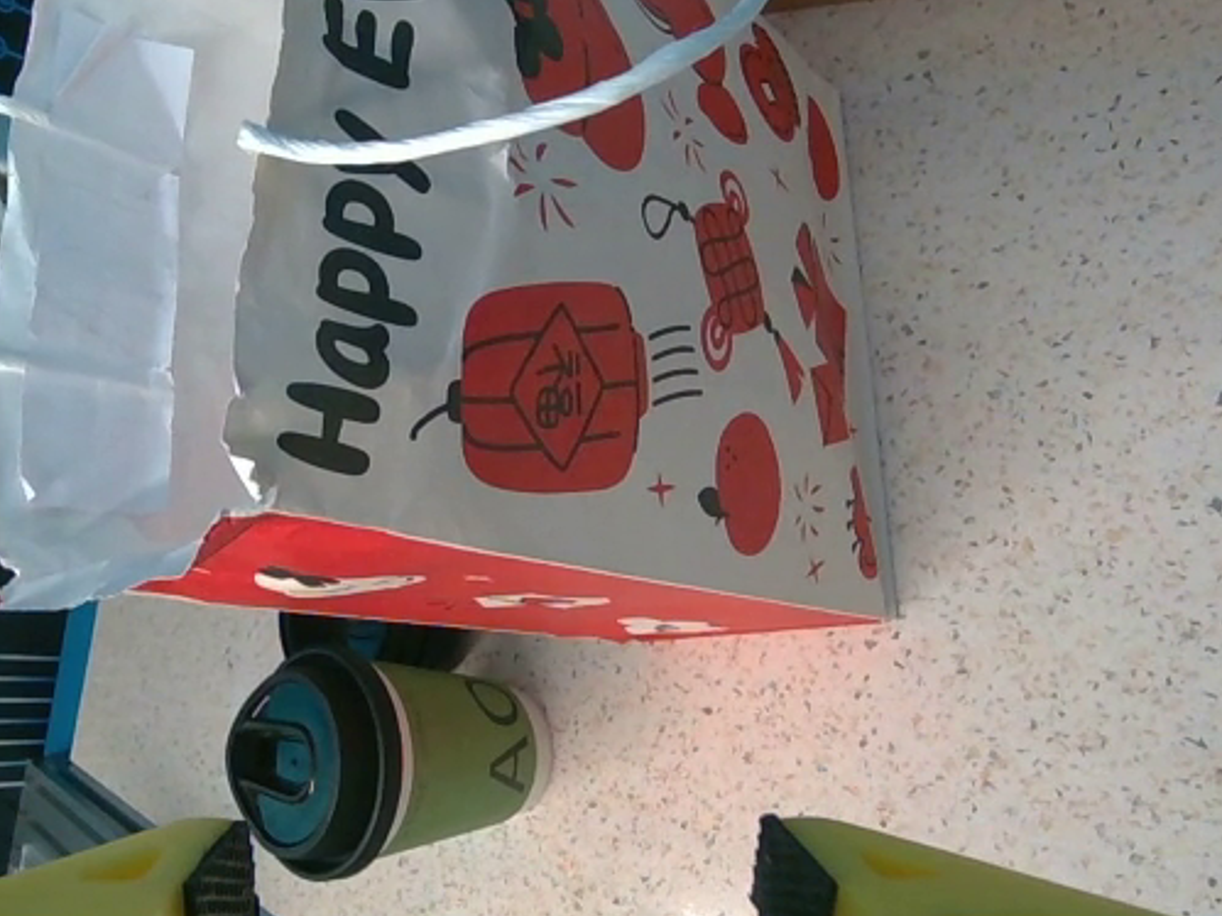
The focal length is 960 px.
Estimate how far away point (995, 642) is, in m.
0.311
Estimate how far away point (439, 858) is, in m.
0.470
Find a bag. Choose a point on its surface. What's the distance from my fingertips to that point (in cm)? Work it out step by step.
Where the fingertips would meet: at (502, 863), depth ~ 9.3 cm
Bag: at (449, 375), depth ~ 17.9 cm
Ahead = object depth - fingertip depth = 17.9 - 9.3 = 8.6 cm
Right of the fingertips ~ -0.9 cm
Down from the fingertips ~ -5.9 cm
Distance = sqrt(ahead**2 + right**2 + down**2) = sqrt(8.6**2 + (-0.9)**2 + (-5.9)**2) = 10.5 cm
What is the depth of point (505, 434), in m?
0.191
